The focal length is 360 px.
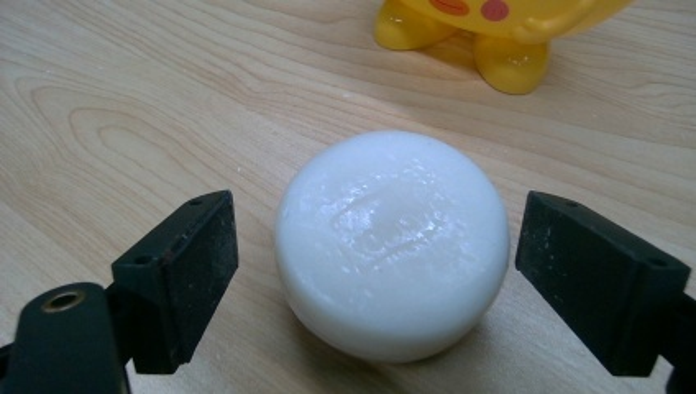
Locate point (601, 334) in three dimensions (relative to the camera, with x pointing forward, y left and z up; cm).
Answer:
(7.0, -5.0, -2.7)

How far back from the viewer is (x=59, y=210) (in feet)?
0.462

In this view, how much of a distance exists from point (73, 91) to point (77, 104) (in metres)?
0.011

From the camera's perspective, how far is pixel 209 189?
0.472 ft

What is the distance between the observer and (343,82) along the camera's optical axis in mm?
173

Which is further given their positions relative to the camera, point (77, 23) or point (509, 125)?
point (77, 23)

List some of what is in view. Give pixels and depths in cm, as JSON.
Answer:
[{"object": "white puck", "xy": [391, 242], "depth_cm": 9.2}]

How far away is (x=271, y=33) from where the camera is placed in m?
0.195

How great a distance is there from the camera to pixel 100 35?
199mm

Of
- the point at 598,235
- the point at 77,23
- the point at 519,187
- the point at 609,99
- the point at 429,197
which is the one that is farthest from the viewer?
the point at 77,23

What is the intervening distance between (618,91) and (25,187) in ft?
0.869

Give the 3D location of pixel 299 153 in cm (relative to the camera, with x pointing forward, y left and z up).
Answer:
(15.2, 2.0, 1.8)

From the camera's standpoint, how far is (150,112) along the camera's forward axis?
0.546 ft

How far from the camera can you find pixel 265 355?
0.368 feet

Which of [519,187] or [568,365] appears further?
[519,187]

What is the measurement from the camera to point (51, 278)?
127 millimetres

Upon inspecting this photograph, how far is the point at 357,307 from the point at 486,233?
1.51 inches

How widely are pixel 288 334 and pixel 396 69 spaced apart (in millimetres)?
131
